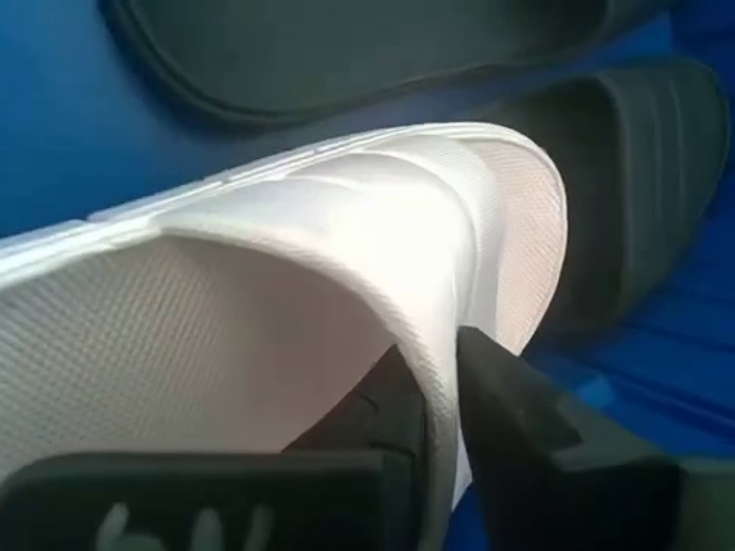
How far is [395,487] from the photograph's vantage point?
48mm

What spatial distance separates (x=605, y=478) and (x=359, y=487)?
0.085 ft

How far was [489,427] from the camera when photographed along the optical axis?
0.265ft

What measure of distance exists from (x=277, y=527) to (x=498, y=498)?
0.05 m

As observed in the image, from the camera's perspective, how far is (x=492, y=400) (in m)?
0.08

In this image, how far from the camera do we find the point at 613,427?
2.47 inches

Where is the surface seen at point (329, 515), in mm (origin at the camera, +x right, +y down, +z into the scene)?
(-3, 17, 35)

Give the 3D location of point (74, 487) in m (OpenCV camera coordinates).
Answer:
(-0.020, 0.015, 0.036)

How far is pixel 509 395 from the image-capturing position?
0.240 ft

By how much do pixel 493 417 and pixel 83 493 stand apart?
5.8 cm

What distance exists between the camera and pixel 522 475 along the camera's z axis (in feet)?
0.22

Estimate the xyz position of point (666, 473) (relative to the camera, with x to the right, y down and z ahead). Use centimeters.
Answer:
(2.3, 1.5, 3.6)

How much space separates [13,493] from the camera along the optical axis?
1.43 inches

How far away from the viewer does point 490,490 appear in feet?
0.27

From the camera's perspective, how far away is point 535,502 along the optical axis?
62 mm
